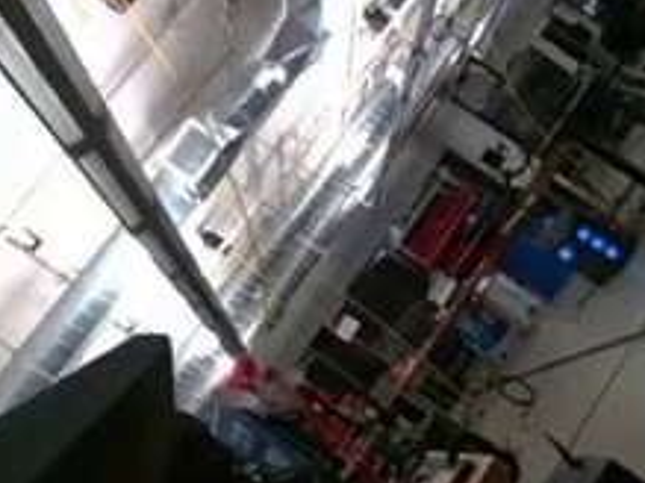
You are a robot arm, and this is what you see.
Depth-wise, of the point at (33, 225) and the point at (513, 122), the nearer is the point at (33, 225).
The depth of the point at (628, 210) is 5.80 meters.
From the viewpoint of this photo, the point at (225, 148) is 5.43 meters away.
